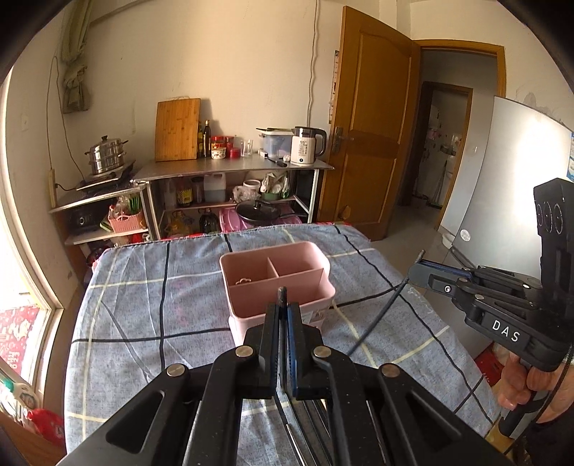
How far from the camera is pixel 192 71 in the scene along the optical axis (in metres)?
1.026

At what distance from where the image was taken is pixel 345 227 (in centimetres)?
68.1

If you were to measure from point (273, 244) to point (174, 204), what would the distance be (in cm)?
115.0

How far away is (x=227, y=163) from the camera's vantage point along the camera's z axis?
123.3 cm

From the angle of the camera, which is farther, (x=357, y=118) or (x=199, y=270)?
(x=357, y=118)

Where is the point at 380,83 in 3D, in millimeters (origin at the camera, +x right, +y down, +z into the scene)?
(675, -1183, 1110)

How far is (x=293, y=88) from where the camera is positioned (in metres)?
1.315

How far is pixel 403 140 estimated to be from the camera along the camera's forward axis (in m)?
1.456

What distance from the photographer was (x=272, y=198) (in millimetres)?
1595

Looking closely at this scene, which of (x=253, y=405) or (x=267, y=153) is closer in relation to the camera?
(x=253, y=405)

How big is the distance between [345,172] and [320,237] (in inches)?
41.93

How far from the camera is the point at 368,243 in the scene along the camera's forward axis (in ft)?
2.065

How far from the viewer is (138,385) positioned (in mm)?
237

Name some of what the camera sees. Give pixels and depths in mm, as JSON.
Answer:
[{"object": "blue-grey cloth", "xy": [144, 305], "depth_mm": 367}, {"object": "pale pink organizer box", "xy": [276, 279], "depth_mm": 303}]

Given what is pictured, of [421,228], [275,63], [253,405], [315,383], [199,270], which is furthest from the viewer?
[421,228]

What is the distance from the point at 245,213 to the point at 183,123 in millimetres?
770

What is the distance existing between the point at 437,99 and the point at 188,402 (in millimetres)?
3893

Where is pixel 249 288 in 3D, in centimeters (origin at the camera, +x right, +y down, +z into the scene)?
(-4.7, 5.0, 29.2)
